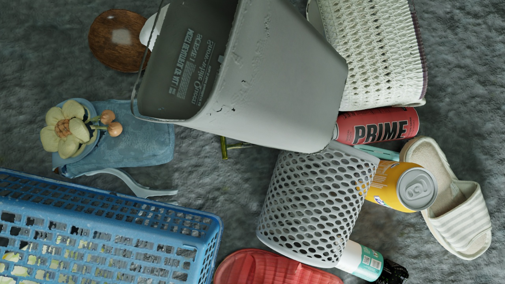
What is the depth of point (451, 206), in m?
0.65
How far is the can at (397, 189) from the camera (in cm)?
61.6
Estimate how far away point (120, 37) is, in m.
0.60
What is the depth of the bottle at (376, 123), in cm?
65.2
